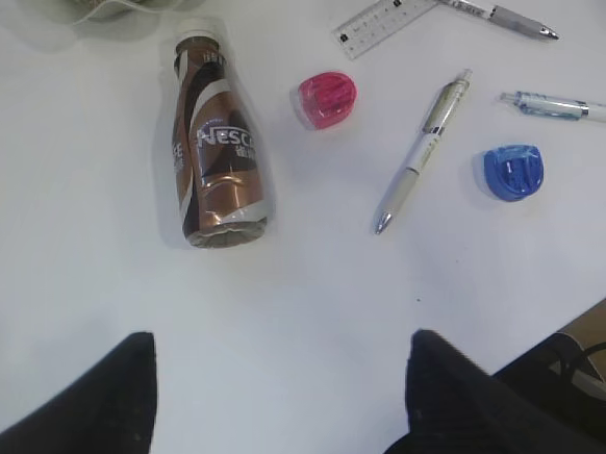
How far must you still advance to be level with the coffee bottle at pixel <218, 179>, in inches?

That'd be 8.6 in.

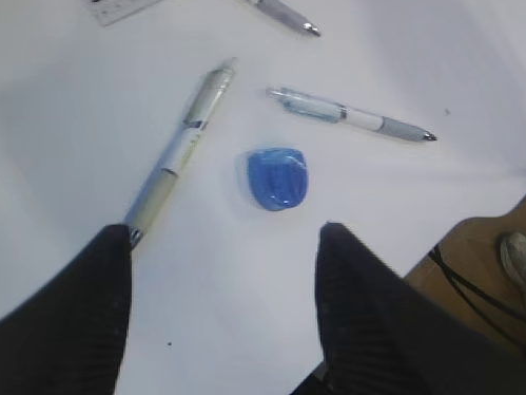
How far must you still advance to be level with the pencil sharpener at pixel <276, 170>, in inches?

That'd be 7.8 in.

